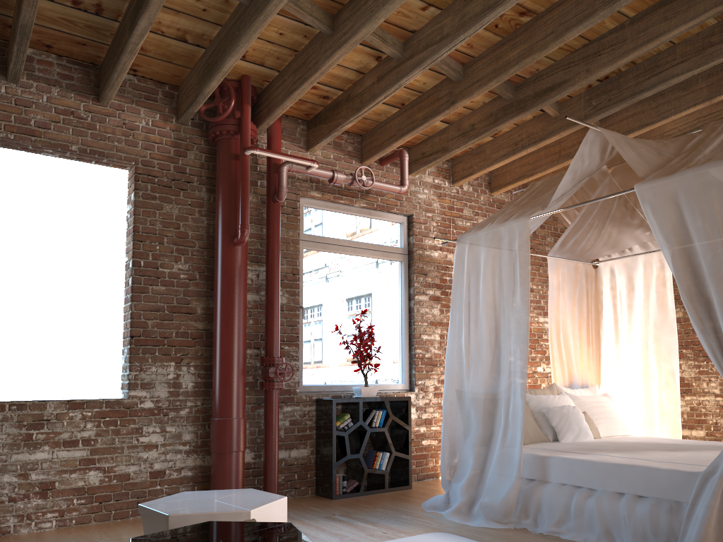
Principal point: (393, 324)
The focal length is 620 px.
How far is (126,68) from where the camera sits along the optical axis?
13.8ft

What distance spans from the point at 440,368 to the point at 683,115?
3.19m

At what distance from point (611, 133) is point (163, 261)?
11.2 feet

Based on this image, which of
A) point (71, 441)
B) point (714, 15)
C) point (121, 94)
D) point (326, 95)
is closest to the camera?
point (714, 15)

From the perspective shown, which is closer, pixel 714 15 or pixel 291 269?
pixel 714 15

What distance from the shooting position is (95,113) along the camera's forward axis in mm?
4651

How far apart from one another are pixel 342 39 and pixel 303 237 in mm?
1980

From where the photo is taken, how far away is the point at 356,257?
19.8 feet

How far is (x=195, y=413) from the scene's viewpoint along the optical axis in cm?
491

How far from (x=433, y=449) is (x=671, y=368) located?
2.36 metres

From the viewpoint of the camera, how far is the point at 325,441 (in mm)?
5372

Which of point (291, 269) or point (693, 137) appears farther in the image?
point (291, 269)

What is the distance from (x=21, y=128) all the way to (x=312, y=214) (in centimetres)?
237

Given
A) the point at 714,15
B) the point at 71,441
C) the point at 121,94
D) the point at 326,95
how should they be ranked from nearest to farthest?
the point at 714,15 → the point at 71,441 → the point at 121,94 → the point at 326,95

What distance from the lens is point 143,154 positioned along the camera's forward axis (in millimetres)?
4832

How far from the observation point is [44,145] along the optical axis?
4445 mm

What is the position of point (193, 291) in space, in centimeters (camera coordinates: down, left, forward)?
(-26, 159, 498)

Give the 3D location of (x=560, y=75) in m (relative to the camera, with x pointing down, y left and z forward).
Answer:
(-1.94, -1.30, 4.84)

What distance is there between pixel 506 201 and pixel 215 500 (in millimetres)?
5464

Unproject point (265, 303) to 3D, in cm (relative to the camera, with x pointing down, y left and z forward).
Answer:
(-18, 104, 513)

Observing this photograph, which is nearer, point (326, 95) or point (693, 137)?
point (693, 137)

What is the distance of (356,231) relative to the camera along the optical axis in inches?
239

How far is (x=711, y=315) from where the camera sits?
338 cm
